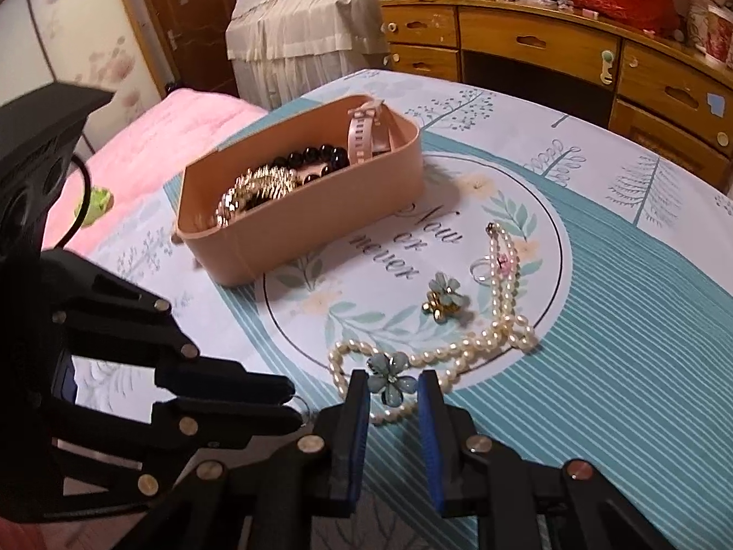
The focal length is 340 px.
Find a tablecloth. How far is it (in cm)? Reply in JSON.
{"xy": [663, 352], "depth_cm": 13.4}
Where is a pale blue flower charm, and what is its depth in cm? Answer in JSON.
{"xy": [389, 373], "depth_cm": 13.8}
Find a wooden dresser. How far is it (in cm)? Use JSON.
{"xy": [555, 47], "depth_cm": 60.4}
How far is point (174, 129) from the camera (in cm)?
87.6
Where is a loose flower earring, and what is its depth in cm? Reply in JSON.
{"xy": [444, 297], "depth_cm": 16.4}
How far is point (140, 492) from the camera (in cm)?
6.5
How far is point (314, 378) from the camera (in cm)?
16.1
